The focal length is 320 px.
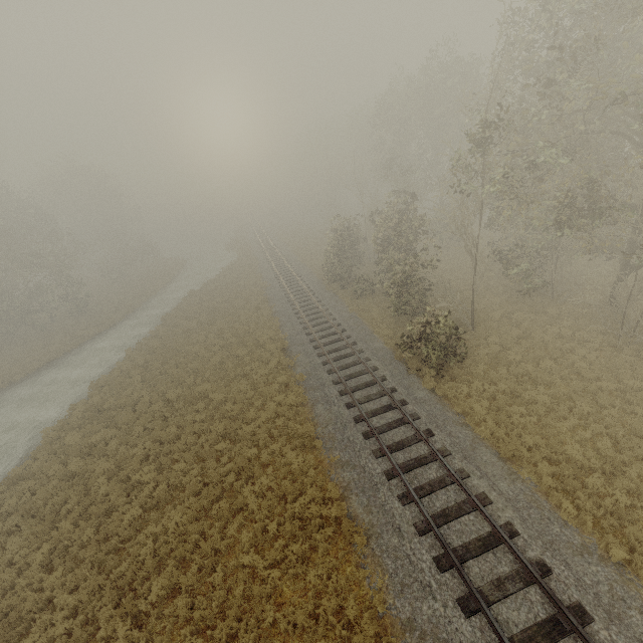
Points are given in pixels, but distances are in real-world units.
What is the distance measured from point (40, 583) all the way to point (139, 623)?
14.7 feet

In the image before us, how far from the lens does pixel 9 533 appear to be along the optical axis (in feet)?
42.7

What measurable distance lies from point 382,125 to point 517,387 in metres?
29.0

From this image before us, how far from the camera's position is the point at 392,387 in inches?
599

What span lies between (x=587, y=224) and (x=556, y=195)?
231 centimetres

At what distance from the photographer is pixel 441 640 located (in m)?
7.41

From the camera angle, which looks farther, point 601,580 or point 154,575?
point 154,575

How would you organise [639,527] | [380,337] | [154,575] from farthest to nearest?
1. [380,337]
2. [154,575]
3. [639,527]

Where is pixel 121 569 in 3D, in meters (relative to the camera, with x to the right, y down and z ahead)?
(-6.58, 8.13, 10.55)

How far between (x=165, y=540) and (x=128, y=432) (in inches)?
285

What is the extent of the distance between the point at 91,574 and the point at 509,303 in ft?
78.5

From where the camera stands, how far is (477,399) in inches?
559

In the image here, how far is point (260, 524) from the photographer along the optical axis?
11016mm

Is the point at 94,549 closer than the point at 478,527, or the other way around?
the point at 478,527

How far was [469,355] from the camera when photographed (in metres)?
17.0

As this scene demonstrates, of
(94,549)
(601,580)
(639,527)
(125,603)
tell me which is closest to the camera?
(601,580)

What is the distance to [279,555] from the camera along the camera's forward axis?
1003 cm

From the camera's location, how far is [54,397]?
75.0ft

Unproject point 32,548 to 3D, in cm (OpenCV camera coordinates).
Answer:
(-1070, 840, 1191)

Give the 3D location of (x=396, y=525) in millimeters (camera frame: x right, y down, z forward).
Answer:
(2275, 6215, 9773)

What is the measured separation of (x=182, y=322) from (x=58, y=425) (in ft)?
41.7

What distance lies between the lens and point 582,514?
9.09 meters

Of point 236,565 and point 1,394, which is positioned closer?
point 236,565
